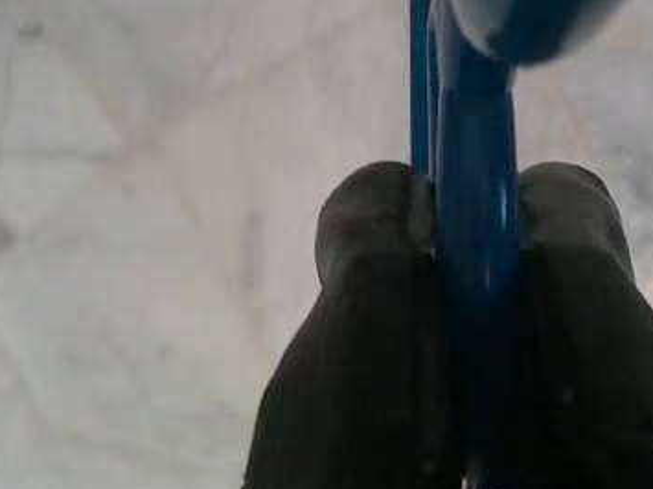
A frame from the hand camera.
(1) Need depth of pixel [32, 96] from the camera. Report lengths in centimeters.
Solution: 80.2 centimeters
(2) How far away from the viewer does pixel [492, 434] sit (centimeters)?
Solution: 7.4 centimeters
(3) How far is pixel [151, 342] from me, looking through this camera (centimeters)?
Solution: 82.9 centimeters
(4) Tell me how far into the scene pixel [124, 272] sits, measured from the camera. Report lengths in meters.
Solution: 0.815 meters
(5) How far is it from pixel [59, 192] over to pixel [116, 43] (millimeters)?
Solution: 181 millimeters
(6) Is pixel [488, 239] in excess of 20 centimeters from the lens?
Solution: Nope
